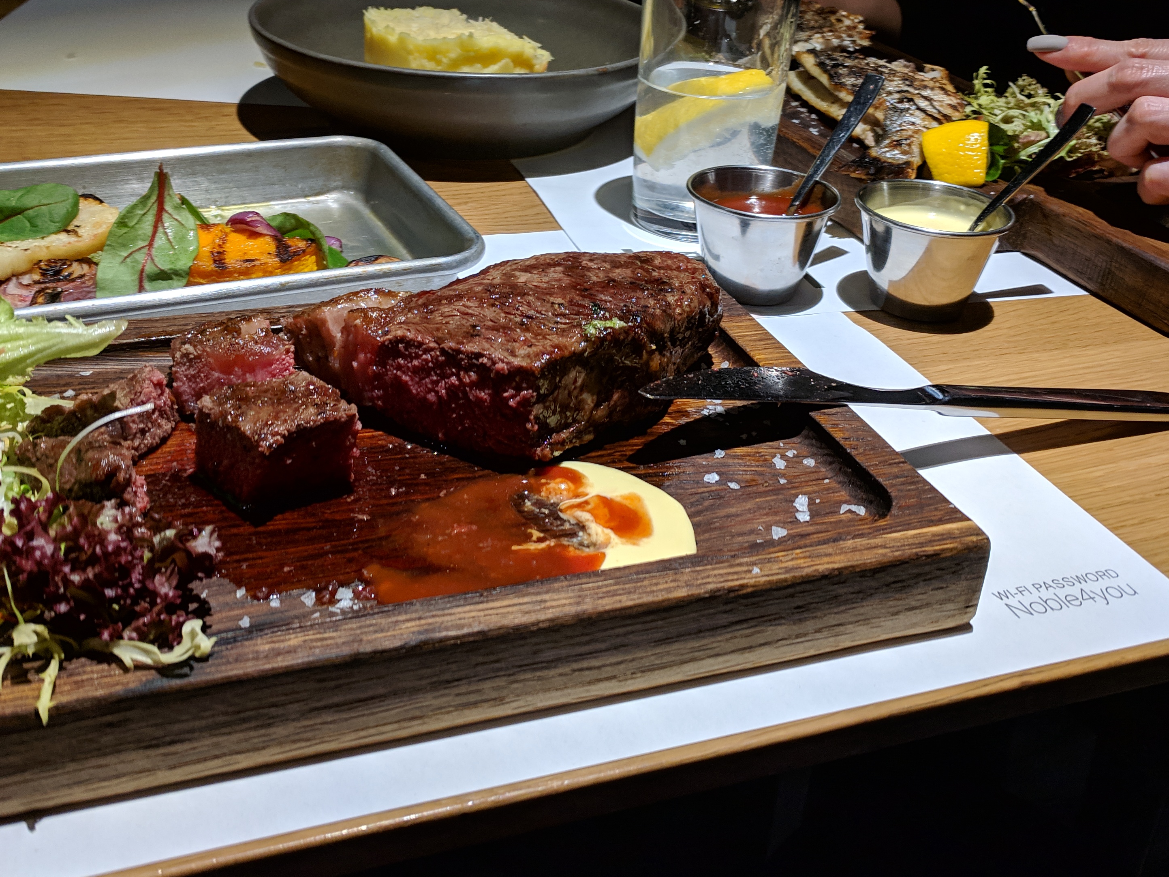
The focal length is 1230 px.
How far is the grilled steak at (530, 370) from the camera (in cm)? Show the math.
Endpoints: (307, 371), (718, 285)
Actual size: about 13.3 cm
Size in the image = sqrt((718 - 307)^2 + (371 - 285)^2) = 420 px
Distance = focal length * actual size / size in the image = 1230 * 13.3 / 420 = 39.0 cm
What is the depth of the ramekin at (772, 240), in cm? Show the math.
Endpoints: (689, 193), (838, 194)
Actual size: about 6.1 cm
Size in the image = sqrt((838 - 689)^2 + (194 - 193)^2) = 149 px
Distance = focal length * actual size / size in the image = 1230 * 6.1 / 149 = 50.4 cm
